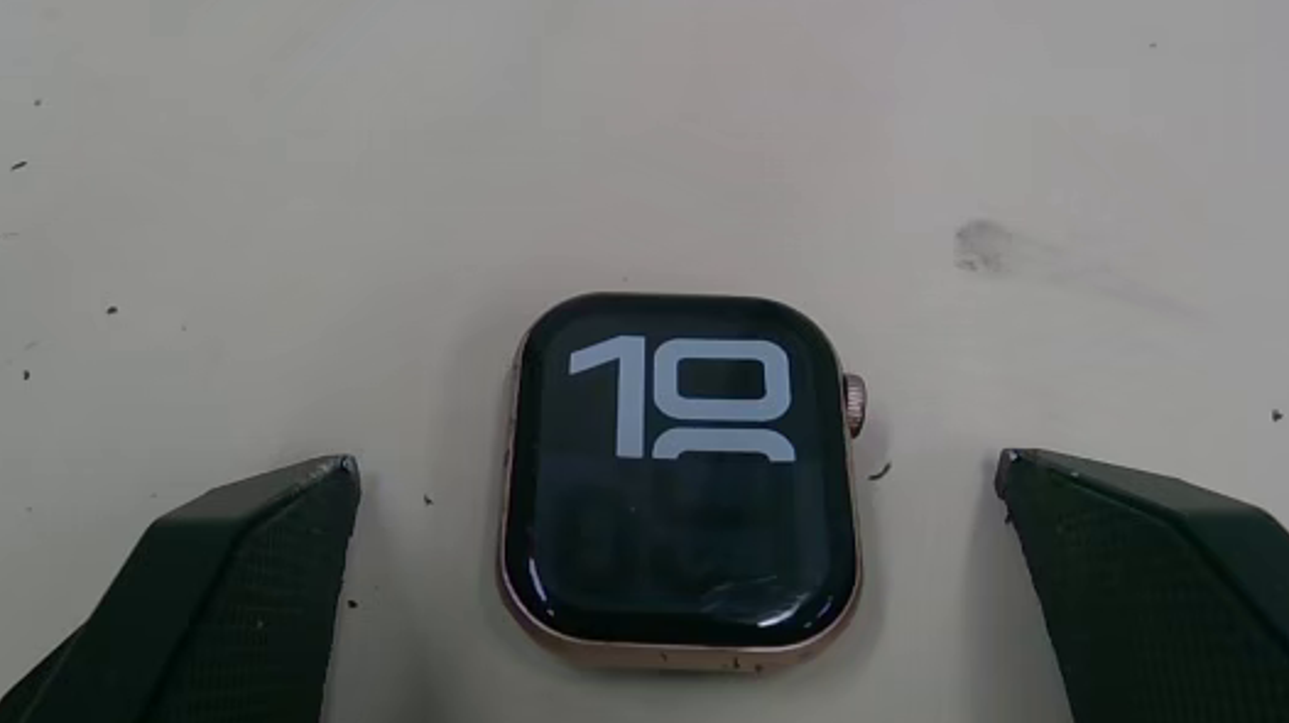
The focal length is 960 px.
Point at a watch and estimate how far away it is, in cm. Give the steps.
Location: (682, 479)
Edges: (676, 670), (686, 295)
Apparent span = √((686 − 676)² + (670 − 295)²) = 375 px
Physical span ≈ 4.0 cm
Distance from the camera = focal length × physical span ÷ apparent span = 960 × 4.0 ÷ 375 = 10.2 cm
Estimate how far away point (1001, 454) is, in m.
0.10
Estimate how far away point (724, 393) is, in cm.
10.0
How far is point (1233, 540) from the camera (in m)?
0.07
